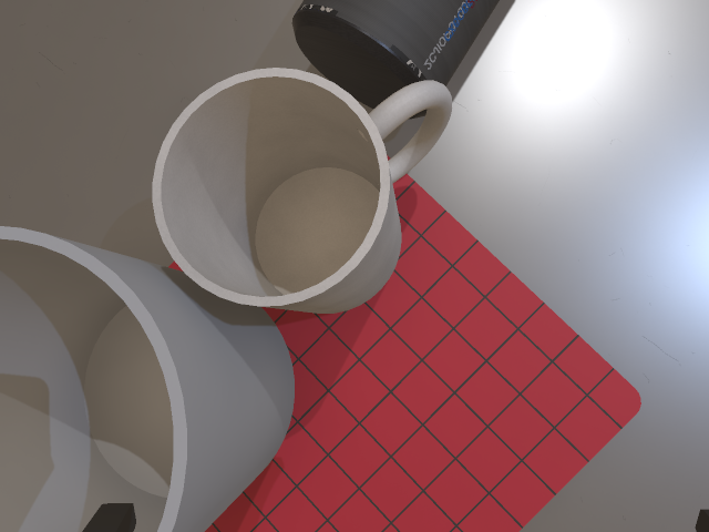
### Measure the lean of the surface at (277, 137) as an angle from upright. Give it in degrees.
0

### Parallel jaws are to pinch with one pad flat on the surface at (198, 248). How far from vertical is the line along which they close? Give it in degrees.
90

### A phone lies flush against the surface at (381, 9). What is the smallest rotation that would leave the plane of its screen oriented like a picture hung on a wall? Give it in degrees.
81

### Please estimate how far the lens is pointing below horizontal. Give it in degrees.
81

